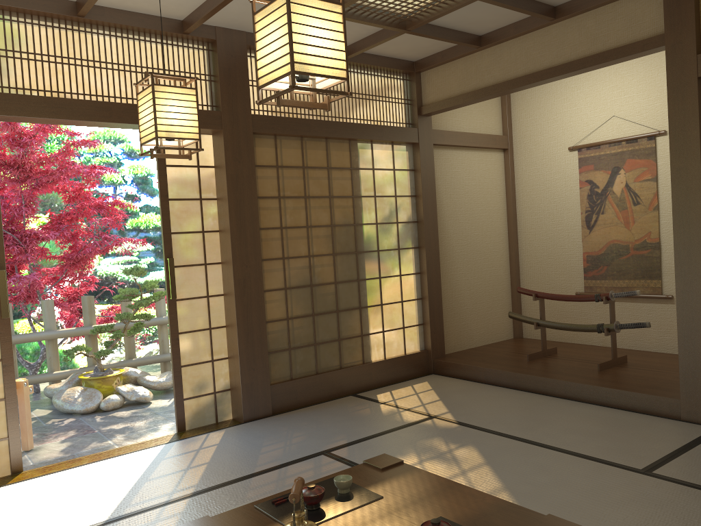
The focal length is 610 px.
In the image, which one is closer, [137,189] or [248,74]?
[248,74]

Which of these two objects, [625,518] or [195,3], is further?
[195,3]

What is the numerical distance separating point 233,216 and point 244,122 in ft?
2.40

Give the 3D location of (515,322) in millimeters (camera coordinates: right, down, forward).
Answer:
(1832, 664, 6727)

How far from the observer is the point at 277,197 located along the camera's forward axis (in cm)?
494

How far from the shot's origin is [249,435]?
14.1 feet

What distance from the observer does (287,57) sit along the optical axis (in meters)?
1.88

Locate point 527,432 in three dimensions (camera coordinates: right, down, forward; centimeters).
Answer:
(116, 112, 400)

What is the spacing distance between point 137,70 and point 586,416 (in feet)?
13.0

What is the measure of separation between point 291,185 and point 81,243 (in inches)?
151

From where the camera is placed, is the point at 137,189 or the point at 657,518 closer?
the point at 657,518

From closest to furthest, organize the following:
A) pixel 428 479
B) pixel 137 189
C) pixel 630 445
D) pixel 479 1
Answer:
pixel 428 479, pixel 630 445, pixel 479 1, pixel 137 189

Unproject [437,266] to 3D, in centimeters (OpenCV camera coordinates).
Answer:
(85, 4, 593)

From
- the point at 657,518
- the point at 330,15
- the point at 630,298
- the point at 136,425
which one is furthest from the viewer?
the point at 630,298

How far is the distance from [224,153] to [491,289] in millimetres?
3356

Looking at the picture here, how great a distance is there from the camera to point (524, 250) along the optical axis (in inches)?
262

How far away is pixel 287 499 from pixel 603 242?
181 inches

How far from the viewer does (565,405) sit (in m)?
4.55

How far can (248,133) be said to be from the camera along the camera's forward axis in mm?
4683

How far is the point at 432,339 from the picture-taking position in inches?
232

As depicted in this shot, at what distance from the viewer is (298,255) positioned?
507cm

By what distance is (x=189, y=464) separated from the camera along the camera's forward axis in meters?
3.80

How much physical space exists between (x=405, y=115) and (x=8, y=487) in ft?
14.3
